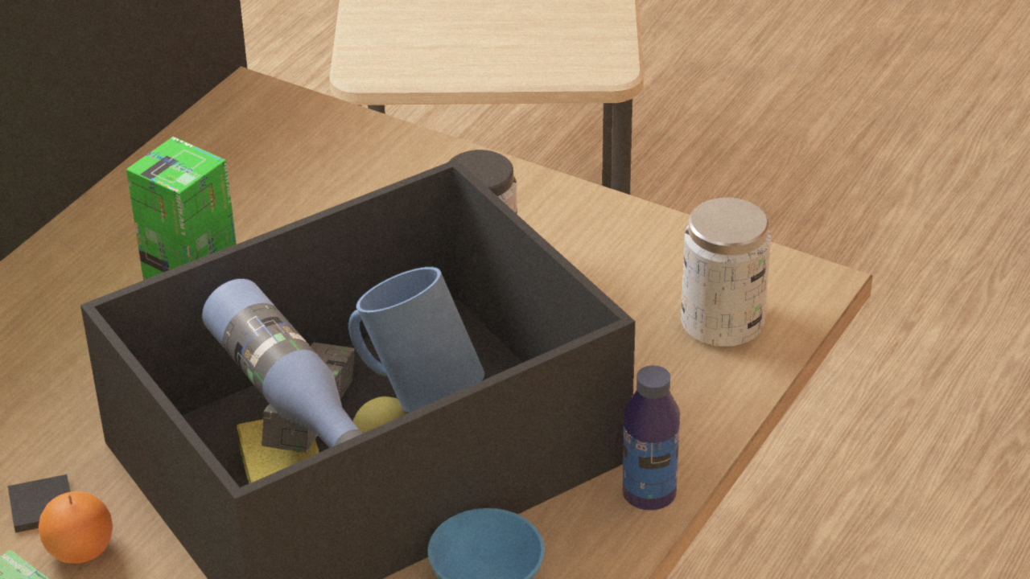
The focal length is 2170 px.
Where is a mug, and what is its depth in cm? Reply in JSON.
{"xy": [416, 338], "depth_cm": 194.3}
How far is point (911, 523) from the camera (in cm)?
297.8
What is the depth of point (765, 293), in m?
2.144
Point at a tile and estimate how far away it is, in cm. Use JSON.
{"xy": [34, 500], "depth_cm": 199.0}
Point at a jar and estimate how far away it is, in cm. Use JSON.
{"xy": [725, 272], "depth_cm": 209.2}
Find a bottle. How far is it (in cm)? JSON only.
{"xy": [278, 360], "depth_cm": 190.6}
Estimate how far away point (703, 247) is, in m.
2.090
